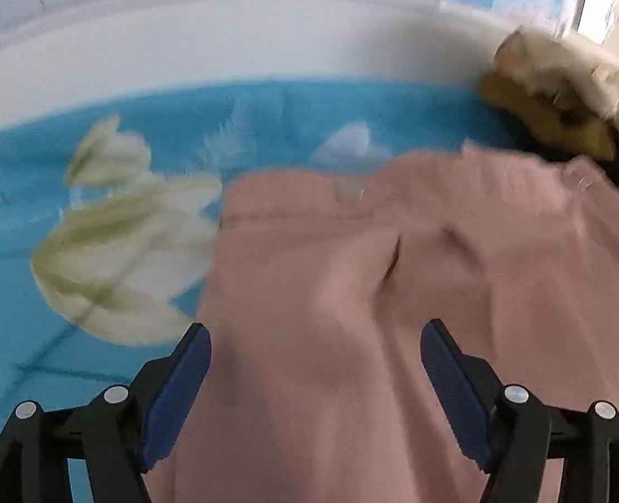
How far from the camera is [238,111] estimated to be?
303 millimetres

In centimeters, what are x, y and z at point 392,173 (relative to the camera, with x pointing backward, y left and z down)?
(-21.0, -5.4, -5.0)

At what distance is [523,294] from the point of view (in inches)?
6.22

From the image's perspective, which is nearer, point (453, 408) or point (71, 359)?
point (453, 408)

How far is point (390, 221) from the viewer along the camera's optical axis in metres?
0.177

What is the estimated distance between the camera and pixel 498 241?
0.557 ft

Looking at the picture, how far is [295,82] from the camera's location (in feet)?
1.012

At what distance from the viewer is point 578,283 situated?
6.42 inches

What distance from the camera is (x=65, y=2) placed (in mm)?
180

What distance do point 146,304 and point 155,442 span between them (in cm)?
13.2

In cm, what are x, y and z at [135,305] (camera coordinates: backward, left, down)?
(-18.1, 10.4, 3.3)

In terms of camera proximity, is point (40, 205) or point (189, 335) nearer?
point (189, 335)

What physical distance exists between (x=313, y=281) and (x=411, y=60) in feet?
0.995

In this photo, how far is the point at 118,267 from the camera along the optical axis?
194mm

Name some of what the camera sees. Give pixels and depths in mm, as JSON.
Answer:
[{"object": "blue flowered sheet", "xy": [35, 189], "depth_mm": 250}, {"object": "pink garment", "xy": [367, 299], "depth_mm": 146}]

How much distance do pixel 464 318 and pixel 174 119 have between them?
0.974ft

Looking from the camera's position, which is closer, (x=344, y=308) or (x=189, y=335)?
(x=189, y=335)

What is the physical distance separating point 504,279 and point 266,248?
0.127 m
